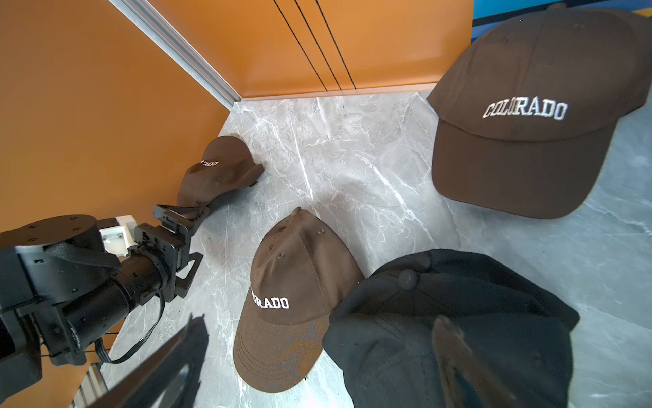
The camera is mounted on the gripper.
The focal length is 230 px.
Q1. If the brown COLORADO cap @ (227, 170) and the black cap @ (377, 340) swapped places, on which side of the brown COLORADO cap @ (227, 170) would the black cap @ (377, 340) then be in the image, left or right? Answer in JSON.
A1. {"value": "left"}

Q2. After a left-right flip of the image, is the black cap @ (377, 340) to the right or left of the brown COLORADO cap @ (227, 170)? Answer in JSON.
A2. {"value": "left"}

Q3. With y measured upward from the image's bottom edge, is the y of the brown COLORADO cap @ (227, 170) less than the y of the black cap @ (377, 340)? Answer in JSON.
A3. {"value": "no"}

